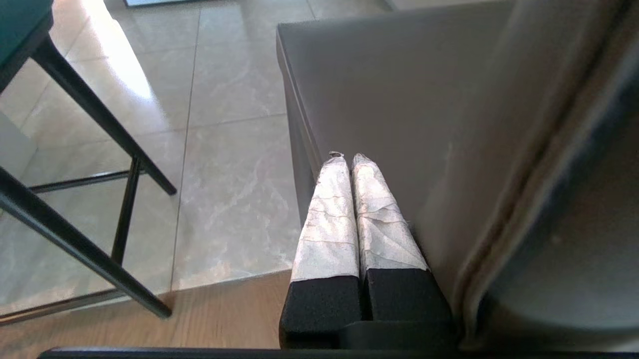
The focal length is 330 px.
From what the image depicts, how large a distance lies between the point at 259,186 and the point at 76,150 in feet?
2.181

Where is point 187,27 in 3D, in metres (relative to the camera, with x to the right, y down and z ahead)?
(-0.690, -0.809, 1.659)

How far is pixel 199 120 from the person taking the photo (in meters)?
1.185

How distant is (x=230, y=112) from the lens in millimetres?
1212

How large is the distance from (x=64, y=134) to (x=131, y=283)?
0.822 meters

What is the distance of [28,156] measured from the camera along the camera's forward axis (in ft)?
3.521

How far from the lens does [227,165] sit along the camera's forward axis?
1040 mm

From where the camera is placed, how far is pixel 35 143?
111.5 centimetres

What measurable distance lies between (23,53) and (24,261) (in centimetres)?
61.3

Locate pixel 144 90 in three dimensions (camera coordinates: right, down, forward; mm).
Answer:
(-718, -380, 1308)

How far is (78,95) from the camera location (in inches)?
25.16

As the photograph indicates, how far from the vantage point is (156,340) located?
714 millimetres

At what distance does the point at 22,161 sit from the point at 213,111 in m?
0.632

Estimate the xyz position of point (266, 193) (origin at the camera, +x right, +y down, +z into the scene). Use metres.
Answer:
(-0.163, 0.026, 0.966)

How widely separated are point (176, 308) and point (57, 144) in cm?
79.8

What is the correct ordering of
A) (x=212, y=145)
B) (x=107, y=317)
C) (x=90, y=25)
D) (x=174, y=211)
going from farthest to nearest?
(x=90, y=25) → (x=212, y=145) → (x=174, y=211) → (x=107, y=317)

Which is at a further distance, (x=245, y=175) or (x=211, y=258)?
(x=245, y=175)

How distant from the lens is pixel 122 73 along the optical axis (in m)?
1.393

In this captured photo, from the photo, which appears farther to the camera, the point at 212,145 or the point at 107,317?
the point at 212,145

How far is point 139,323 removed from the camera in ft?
2.402

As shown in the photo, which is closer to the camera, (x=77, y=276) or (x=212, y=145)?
(x=77, y=276)

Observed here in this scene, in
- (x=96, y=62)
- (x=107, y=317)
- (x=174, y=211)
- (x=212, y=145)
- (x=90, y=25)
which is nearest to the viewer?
(x=107, y=317)

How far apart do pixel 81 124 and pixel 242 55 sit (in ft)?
2.308
